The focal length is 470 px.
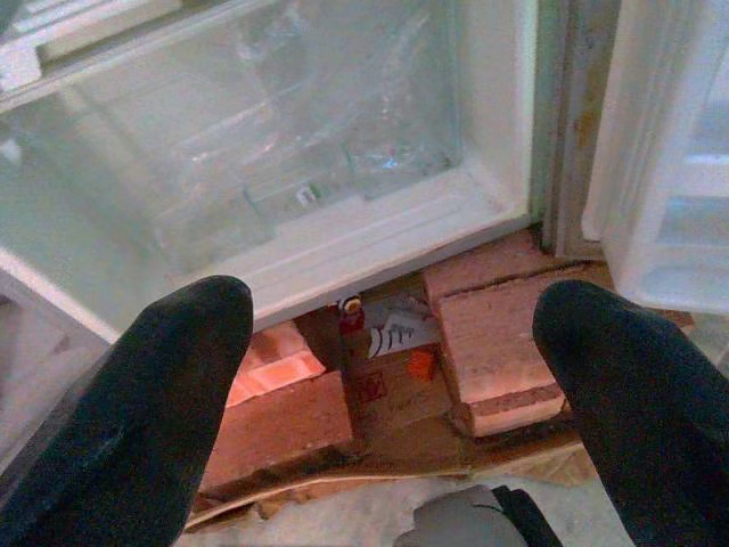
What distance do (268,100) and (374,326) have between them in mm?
378

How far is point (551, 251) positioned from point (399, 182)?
16.8 cm

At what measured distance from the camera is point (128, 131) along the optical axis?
39.3 cm

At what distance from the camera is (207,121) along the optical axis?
1.298 feet

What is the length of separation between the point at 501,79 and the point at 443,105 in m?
0.092

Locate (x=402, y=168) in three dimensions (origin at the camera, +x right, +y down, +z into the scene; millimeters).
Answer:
(35, -111, 484)

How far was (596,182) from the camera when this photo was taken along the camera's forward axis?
1.095 feet

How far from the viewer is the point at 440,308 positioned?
1.514ft

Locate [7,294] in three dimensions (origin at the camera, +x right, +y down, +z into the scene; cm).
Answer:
(-26.0, 1.4, 33.2)

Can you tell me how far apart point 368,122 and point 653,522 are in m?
0.416

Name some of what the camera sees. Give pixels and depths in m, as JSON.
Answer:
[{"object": "bricks", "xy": [489, 342], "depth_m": 0.425}]

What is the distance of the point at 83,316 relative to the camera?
383 millimetres

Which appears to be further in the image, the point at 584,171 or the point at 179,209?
the point at 179,209

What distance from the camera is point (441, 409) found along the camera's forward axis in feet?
1.923

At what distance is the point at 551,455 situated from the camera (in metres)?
0.487

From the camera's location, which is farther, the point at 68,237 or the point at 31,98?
the point at 68,237

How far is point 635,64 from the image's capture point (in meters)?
0.243

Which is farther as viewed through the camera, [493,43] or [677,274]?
[493,43]
